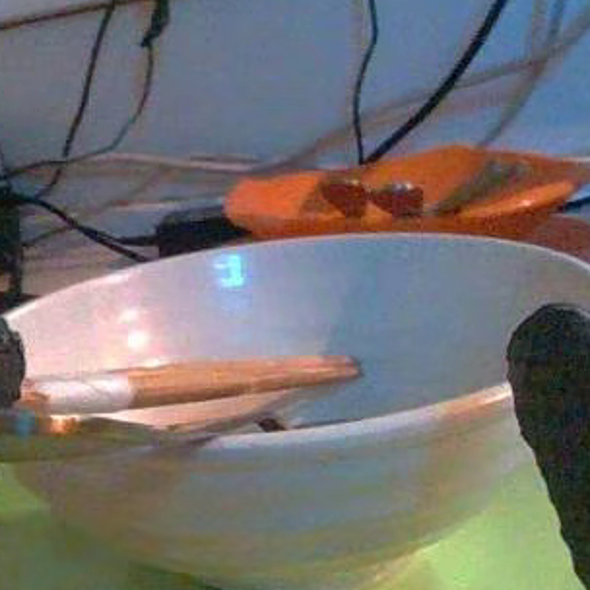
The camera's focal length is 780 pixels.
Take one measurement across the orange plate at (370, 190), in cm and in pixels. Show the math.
Real span ≈ 18.6 cm
Endpoints: (233, 190), (573, 192)
Apparent span = √((573 - 233)² + (192 - 190)²) = 340 px
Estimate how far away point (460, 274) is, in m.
0.23
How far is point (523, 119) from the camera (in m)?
0.54
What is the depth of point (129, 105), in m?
0.62
